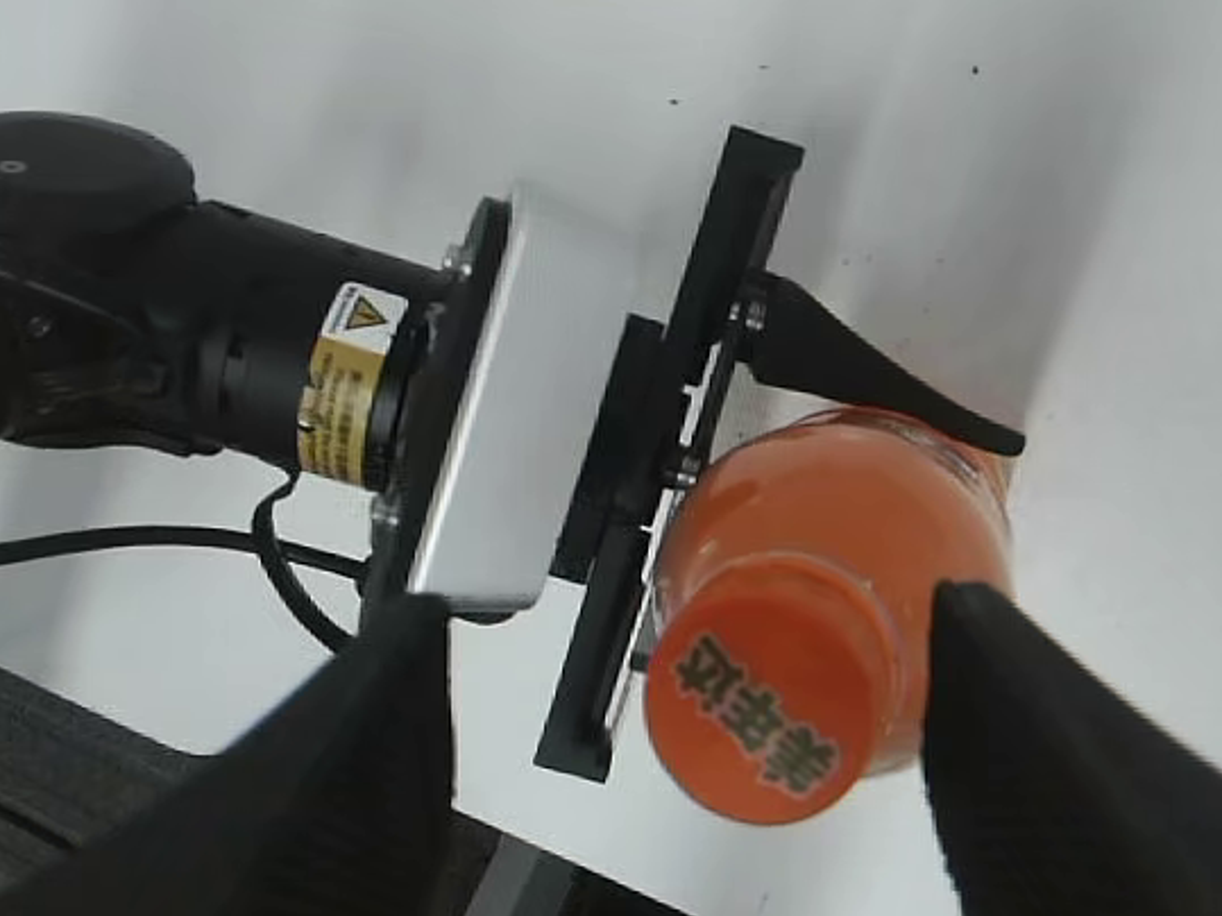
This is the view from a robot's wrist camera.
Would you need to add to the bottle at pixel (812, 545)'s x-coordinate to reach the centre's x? No
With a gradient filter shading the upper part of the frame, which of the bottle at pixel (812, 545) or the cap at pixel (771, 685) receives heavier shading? The bottle
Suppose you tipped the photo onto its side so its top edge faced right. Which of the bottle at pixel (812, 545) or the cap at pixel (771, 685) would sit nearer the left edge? The cap
